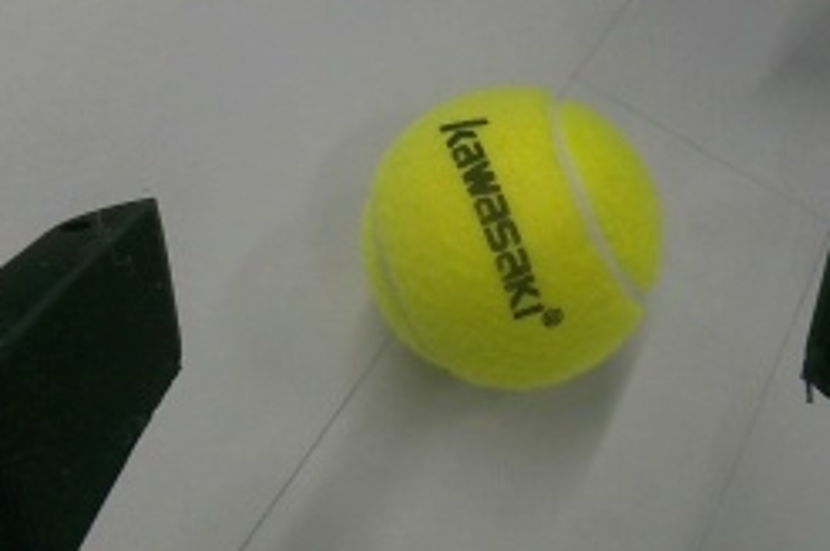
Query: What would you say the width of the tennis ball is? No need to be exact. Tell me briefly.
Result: The tennis ball: about 0.06 m.
